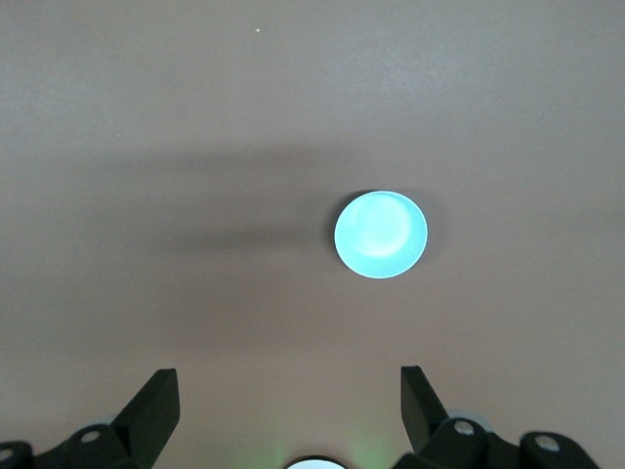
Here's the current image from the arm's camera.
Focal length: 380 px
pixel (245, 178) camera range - 521 mm
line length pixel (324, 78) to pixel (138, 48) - 238 mm
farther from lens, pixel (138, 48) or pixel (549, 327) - Pixel (549, 327)
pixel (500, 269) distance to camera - 548 mm
